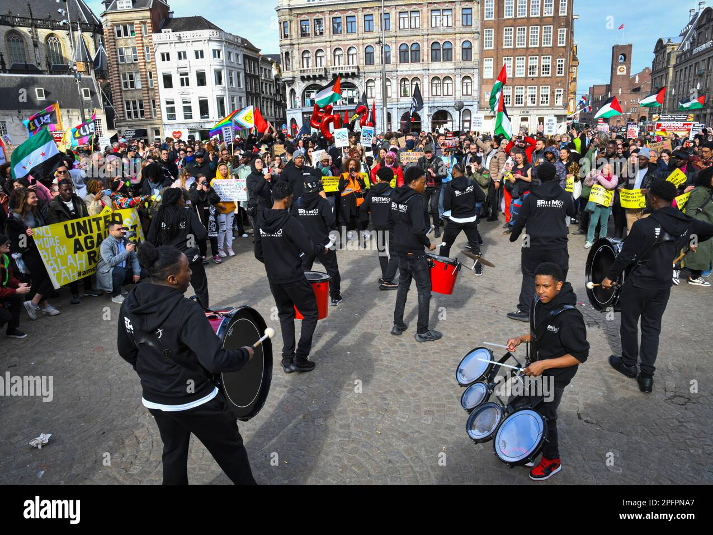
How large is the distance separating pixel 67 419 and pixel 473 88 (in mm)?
67385

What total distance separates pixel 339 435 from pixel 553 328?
2.19 meters

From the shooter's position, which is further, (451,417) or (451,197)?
(451,197)

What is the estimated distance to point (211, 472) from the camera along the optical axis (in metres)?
4.15

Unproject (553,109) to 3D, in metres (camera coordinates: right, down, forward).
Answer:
(25.80, -20.66, 63.02)

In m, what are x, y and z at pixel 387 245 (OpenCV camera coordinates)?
(0.56, -0.40, 8.83)

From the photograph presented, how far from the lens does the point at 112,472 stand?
415 centimetres

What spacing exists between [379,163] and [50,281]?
26.5ft

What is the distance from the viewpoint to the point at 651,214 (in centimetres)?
497

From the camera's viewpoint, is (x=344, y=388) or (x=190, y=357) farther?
(x=344, y=388)

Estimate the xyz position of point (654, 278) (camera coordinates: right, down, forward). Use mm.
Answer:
(3067, 112, 4965)

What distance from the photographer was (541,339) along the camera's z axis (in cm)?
371

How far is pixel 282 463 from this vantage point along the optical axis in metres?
4.20

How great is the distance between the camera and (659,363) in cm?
577

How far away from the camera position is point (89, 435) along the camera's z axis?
4.69 meters

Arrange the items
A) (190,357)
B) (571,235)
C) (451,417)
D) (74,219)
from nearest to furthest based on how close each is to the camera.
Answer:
(190,357), (451,417), (74,219), (571,235)

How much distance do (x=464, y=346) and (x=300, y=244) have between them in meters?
2.62

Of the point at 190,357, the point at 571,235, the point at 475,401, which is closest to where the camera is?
the point at 190,357

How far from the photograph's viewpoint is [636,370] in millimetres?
5445

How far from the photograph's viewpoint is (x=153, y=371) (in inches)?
122

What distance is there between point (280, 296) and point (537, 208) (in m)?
3.66

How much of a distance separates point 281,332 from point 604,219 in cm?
812

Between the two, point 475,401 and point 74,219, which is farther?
point 74,219
